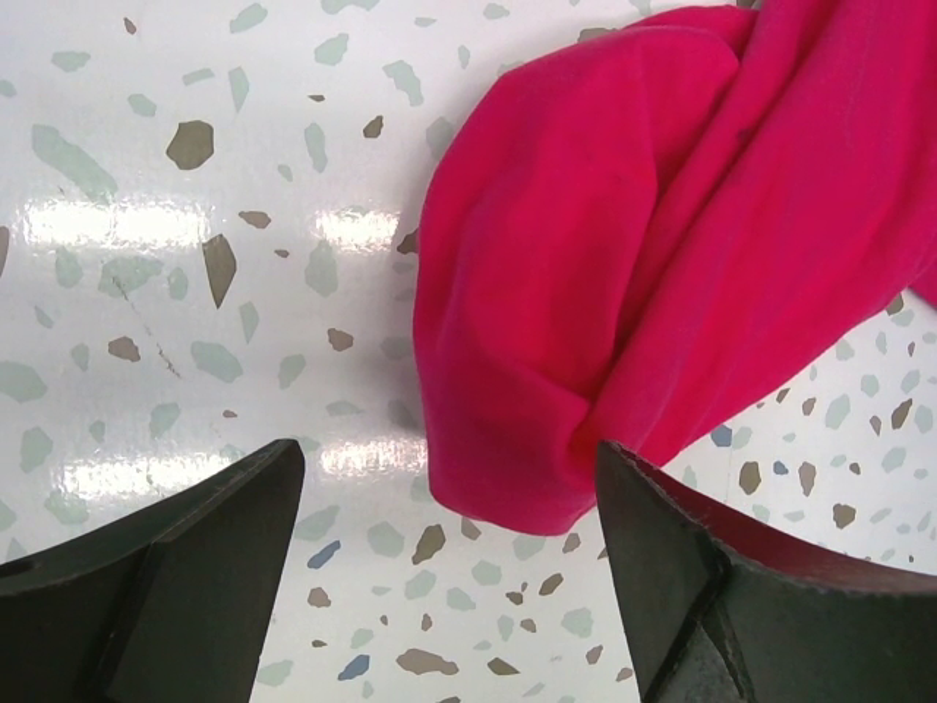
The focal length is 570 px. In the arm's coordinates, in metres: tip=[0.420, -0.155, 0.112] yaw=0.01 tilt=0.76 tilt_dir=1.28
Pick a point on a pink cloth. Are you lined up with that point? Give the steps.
Pink cloth: pixel (678, 201)
Where the gripper would land if lowered vertically: (392, 385)
Gap right in the image: about 0.113 m
Gap up in the image: about 0.077 m
Image right, in the arm's axes = (cos(yaw), sin(yaw)) = (cos(0.01), sin(0.01)) = (1.000, 0.010)
Image up, in the arm's axes = (-sin(yaw), cos(yaw)) = (-0.010, 1.000)
Move = gap right * image right + gap up * image up = 0.113 * (1.000, 0.010) + 0.077 * (-0.010, 1.000) = (0.112, 0.078) m
Target = tip + move = (0.420, -0.155) + (0.112, 0.078) = (0.532, -0.077) m
Length of the move = sqrt(0.112^2 + 0.078^2) = 0.136 m
Lined up (within 0.02 m)? 0.136 >= 0.02, so no
